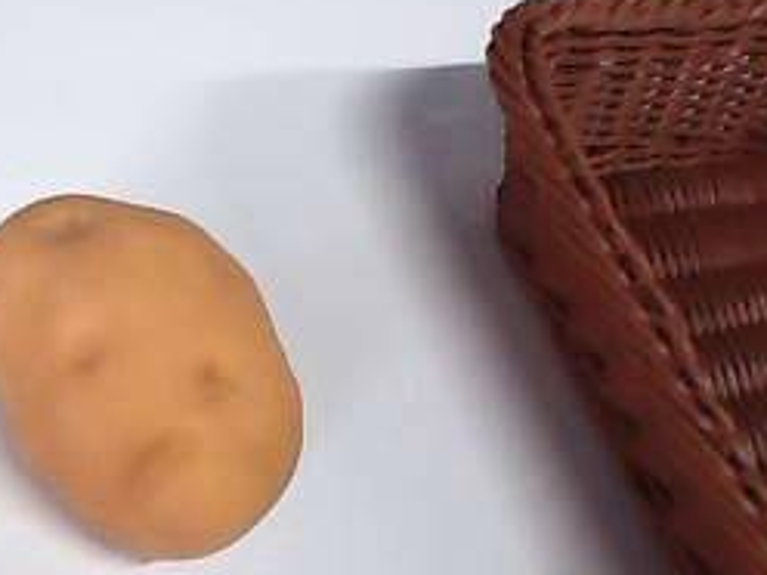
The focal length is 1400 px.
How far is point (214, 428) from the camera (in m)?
0.303
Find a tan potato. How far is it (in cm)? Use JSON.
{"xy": [125, 344], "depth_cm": 30.7}
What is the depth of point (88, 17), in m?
0.435
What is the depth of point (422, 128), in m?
0.464
